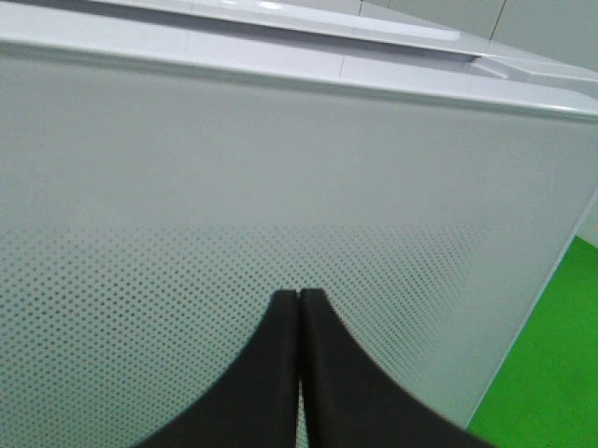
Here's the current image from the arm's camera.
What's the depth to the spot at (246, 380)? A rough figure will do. That's 8 centimeters.
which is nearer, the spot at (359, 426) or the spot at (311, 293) The spot at (359, 426) is closer.
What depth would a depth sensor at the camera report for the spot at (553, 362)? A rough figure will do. Estimated at 47 centimeters.
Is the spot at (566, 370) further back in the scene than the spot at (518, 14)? No
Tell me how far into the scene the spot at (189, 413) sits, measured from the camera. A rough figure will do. I'd estimate 7 centimeters.
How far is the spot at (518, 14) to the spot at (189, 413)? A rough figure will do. It comes to 77 centimeters.
